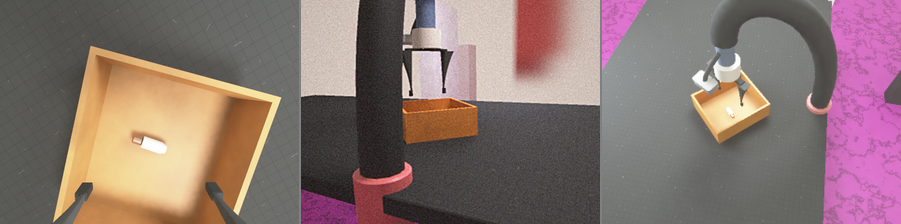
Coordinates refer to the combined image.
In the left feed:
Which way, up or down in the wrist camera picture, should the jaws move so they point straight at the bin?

up

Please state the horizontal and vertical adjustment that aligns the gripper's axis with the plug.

0.1 cm right, 1.0 cm up

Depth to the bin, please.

23.8 cm

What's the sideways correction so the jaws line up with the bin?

2.8 cm right

